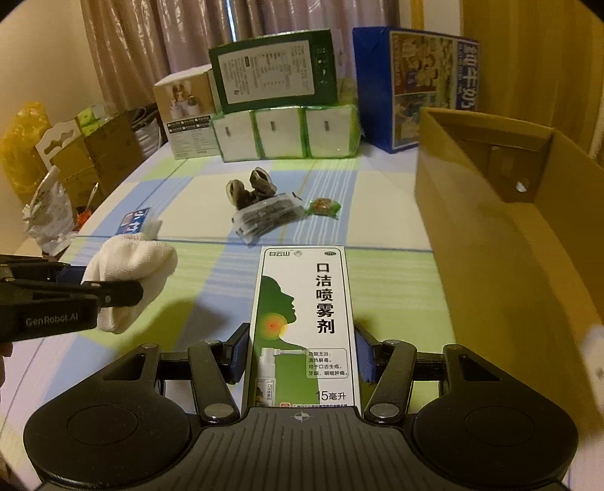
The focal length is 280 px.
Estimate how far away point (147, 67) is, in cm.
116.4
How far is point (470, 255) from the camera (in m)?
0.179
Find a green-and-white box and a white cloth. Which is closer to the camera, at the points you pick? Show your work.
Green-and-white box: pixel (302, 350), depth ≈ 12.3 cm
White cloth: pixel (127, 256), depth ≈ 17.9 cm
Comparison: 12.3 < 17.9
Closer: green-and-white box
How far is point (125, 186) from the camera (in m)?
0.517
